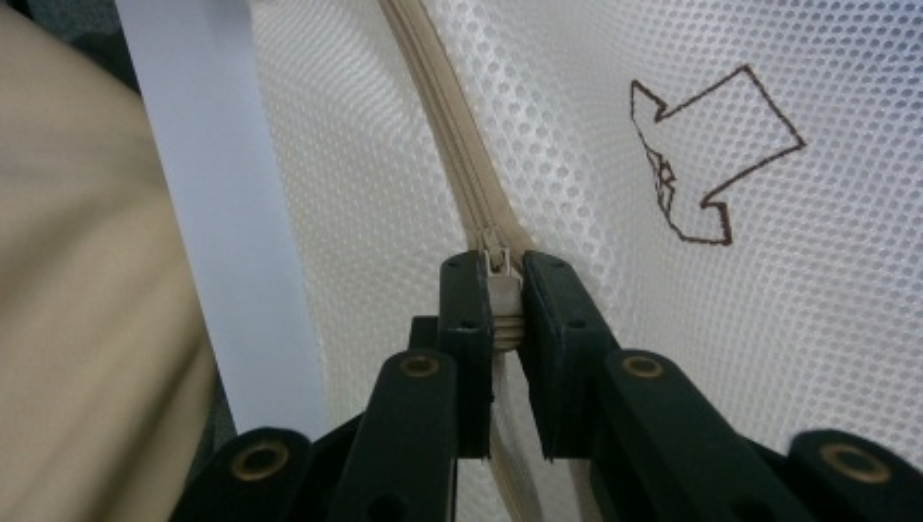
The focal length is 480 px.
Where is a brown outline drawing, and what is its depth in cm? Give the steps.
Position in the image: (665, 114)
Opposite edges: (656, 170), (794, 128)
Apparent span = √((794 − 656)² + (170 − 128)²) = 144 px
Physical span ≈ 4.8 cm
Distance from the camera = focal length × physical span ÷ apparent span = 480 × 4.8 ÷ 144 = 16.0 cm
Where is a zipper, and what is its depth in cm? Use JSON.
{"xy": [495, 233], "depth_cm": 10.1}
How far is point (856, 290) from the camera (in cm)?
15.5
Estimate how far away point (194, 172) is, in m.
0.201
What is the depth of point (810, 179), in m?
0.161
